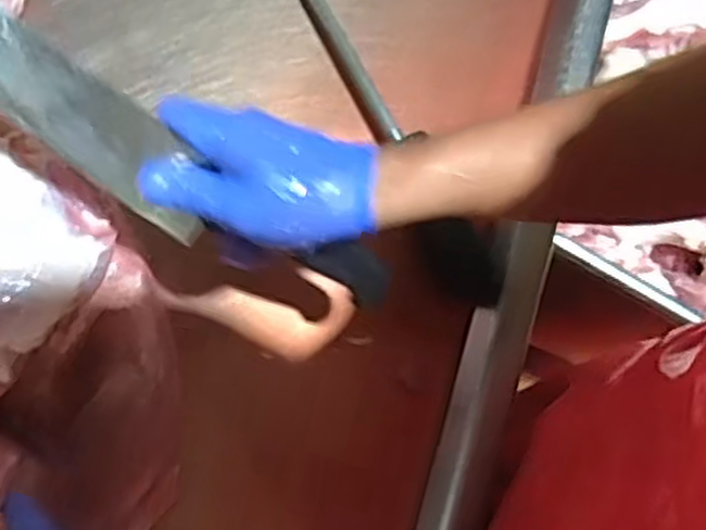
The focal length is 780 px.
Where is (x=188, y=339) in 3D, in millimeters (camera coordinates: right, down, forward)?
(-117, 53, 539)

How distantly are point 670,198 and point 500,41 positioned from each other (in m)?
0.266

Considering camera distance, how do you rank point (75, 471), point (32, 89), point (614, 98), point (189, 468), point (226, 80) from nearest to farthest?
point (32, 89) < point (614, 98) < point (75, 471) < point (189, 468) < point (226, 80)

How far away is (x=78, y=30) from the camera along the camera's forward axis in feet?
1.930

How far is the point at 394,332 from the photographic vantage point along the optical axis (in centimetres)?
56.6

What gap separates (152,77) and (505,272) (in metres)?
0.304

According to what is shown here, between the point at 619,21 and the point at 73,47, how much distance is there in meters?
0.723

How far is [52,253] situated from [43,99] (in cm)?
9.2

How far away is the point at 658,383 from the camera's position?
0.359 metres

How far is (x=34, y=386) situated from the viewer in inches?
18.48

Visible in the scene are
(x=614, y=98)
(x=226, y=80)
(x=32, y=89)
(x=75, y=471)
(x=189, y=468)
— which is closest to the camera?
(x=32, y=89)

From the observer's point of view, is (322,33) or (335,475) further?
(322,33)

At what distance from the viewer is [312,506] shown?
54.8 cm

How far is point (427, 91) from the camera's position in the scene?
649mm

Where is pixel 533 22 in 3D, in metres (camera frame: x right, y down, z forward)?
(0.140, -0.192, 0.675)

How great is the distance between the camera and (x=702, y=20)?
1.068m

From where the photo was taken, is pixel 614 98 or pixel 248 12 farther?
pixel 248 12

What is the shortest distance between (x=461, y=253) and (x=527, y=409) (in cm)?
12.7

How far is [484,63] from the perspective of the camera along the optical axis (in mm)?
662

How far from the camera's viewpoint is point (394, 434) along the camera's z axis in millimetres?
571

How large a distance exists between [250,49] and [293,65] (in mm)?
37

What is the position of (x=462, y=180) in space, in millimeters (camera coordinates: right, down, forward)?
(53, -42, 415)
